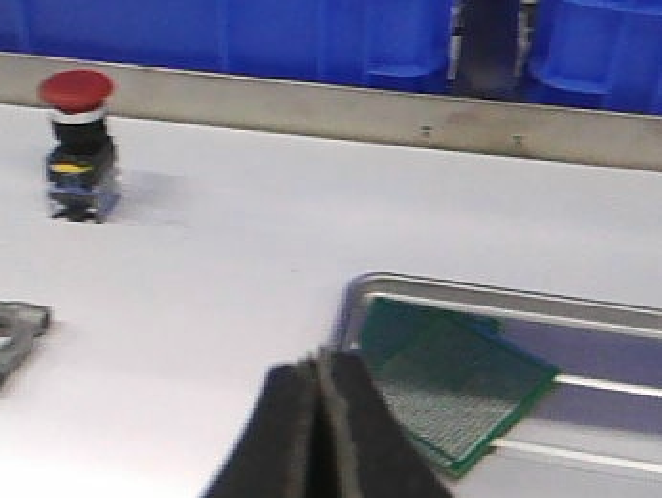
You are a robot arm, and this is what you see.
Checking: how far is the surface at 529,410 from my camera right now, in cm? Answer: 39.3 cm
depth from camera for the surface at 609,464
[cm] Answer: 37.1 cm
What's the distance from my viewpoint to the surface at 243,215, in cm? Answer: 51.9 cm
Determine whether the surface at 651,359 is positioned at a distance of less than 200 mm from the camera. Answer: No
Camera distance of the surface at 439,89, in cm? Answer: 58.7 cm
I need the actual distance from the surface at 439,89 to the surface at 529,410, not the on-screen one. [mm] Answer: 254 mm
